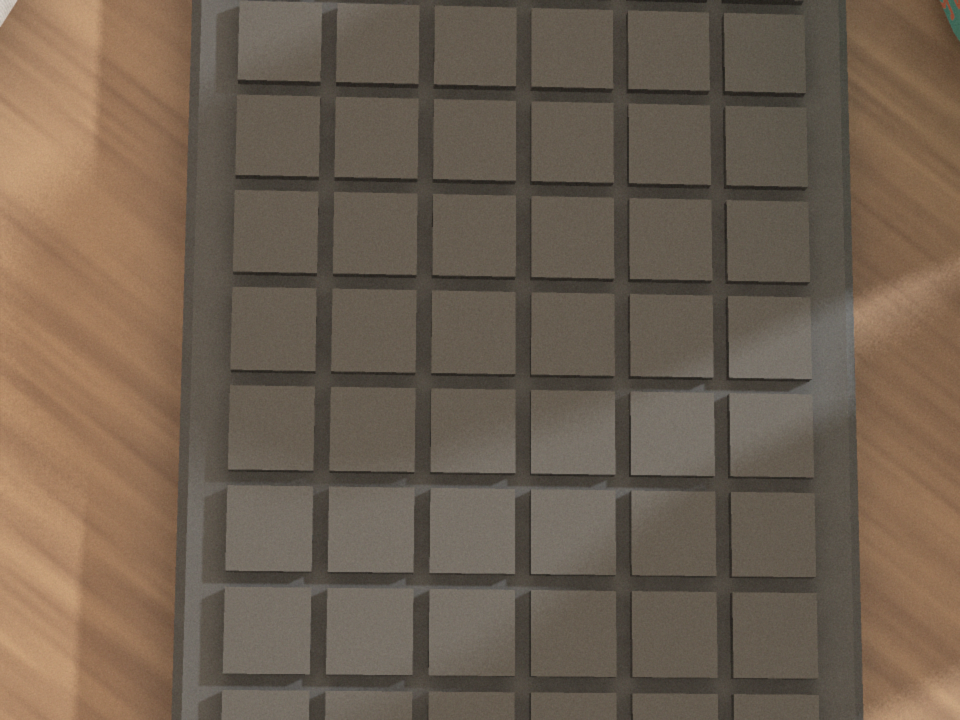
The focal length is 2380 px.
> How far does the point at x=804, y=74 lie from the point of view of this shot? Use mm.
467 mm
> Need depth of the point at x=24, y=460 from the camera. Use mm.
461 mm
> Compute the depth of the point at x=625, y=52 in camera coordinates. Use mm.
469 mm
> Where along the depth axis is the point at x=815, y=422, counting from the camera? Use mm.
458 mm
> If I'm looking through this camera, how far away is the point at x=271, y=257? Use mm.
454 mm
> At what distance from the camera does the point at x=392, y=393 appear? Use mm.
450 mm
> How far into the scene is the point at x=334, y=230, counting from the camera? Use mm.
456 mm
